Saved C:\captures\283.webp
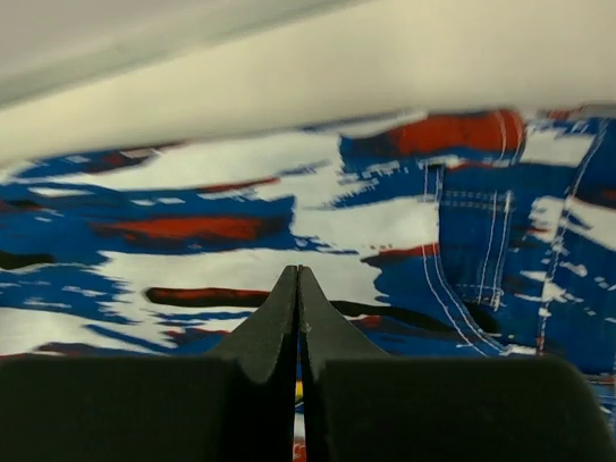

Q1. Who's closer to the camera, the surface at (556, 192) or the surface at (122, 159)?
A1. the surface at (556, 192)

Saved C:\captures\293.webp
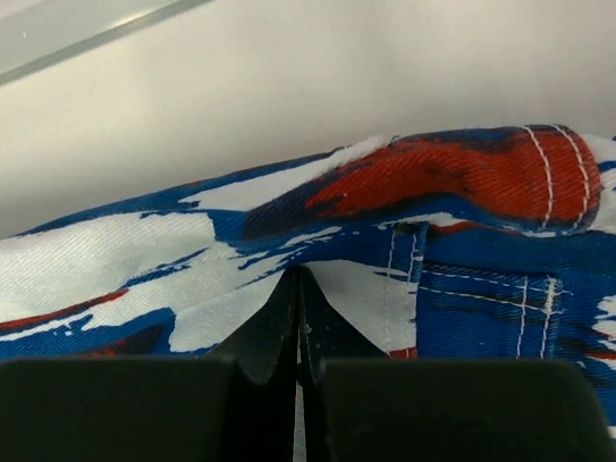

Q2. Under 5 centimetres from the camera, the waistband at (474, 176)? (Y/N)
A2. N

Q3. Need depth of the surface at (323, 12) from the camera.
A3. 15.0 centimetres

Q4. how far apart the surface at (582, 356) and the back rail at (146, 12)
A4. 18.7 centimetres

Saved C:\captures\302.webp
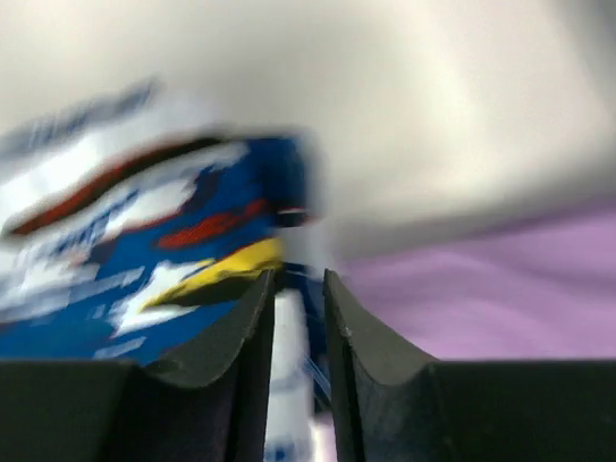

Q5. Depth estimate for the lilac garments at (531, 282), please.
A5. 29.5 centimetres

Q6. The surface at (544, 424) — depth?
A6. 3.2 centimetres

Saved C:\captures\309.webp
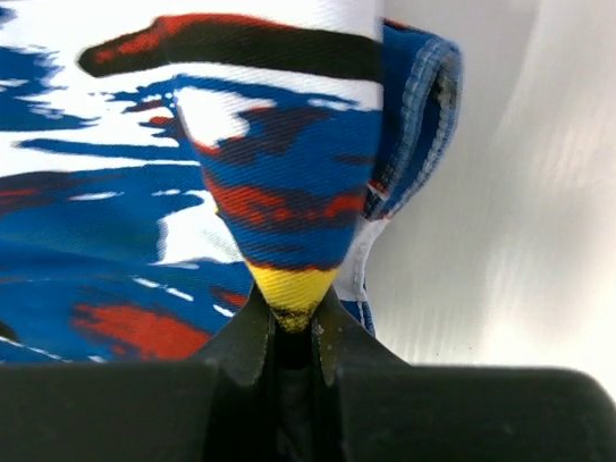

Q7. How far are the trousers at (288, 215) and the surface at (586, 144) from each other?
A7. 10.8 centimetres

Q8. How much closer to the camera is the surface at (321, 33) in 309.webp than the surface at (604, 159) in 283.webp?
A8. 15.1 centimetres

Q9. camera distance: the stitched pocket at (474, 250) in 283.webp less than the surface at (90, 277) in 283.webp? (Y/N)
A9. Y

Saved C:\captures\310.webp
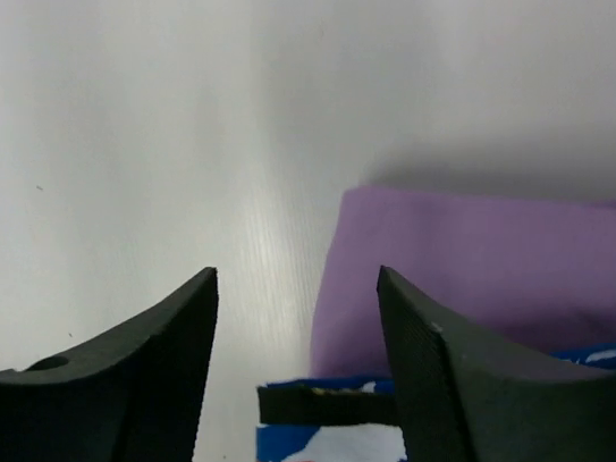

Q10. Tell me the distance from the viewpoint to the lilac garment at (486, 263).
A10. 23.6 centimetres

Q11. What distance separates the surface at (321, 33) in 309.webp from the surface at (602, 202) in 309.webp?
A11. 11.7 centimetres

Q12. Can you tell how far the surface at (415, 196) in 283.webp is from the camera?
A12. 25.4 centimetres

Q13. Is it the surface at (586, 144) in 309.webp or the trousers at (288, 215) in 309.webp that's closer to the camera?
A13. the trousers at (288, 215) in 309.webp

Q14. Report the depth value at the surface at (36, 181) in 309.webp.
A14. 17.7 centimetres

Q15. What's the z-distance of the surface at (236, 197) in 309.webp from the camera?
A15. 9.9 centimetres

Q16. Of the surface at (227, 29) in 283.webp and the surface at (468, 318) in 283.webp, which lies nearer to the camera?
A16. the surface at (468, 318) in 283.webp

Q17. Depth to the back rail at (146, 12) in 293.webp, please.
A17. 16.3 centimetres

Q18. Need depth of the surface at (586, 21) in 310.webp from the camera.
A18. 26.1 centimetres

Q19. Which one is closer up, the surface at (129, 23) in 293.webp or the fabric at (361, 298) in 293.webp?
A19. the fabric at (361, 298) in 293.webp

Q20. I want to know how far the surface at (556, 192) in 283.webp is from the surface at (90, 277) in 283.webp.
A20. 28.7 centimetres

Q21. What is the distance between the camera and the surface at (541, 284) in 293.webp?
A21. 12.8 centimetres

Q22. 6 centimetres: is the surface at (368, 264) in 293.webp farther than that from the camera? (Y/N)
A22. Y

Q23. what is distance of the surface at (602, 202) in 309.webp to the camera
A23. 14.8 centimetres

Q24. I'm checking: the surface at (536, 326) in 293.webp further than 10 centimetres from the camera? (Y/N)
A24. Y

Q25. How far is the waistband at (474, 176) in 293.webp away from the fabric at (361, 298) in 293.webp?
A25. 4.8 centimetres

